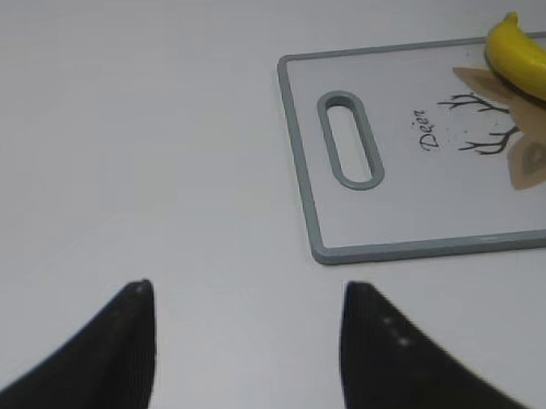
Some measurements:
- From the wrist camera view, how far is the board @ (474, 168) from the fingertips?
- 355 millimetres
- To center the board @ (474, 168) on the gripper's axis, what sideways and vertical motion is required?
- right by 181 millimetres; down by 68 millimetres
